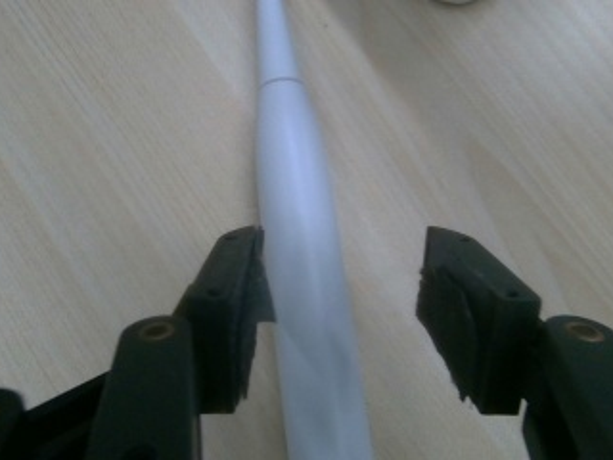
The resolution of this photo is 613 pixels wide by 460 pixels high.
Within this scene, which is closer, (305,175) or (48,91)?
(305,175)

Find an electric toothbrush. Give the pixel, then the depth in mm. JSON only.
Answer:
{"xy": [301, 238], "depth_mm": 117}

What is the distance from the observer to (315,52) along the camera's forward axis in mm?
164

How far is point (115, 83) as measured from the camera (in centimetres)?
15.3

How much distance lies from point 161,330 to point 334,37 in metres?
0.141

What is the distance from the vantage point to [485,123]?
16.9 cm

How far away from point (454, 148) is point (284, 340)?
0.104 metres

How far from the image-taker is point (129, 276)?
14.3 cm

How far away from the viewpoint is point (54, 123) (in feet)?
0.487

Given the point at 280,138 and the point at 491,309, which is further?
the point at 280,138

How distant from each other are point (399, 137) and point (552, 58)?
7.9cm

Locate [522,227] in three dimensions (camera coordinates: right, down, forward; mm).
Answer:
(85, -1, 163)

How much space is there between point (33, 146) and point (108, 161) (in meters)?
0.027

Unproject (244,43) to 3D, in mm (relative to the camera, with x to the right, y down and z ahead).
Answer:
(-24, -73, 162)

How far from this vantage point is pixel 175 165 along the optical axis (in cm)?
15.1

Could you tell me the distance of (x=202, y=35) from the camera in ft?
0.525

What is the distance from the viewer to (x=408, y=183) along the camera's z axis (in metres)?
0.161

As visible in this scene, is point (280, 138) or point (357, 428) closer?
point (357, 428)
